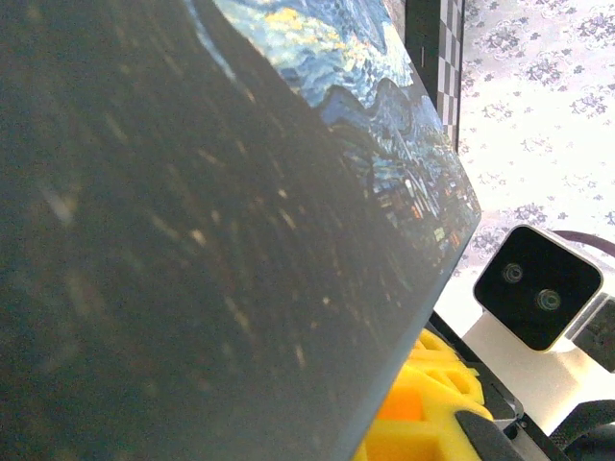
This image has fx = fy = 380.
* **larger camera distance point (424, 345) or point (435, 47):** Point (435, 47)
* **larger camera distance point (595, 203) or point (559, 397):** Point (595, 203)
* **estimated depth of point (574, 294):** 0.144 m
* **estimated depth of point (590, 312):** 0.142 m
* **measured depth of point (589, 393):** 0.151 m
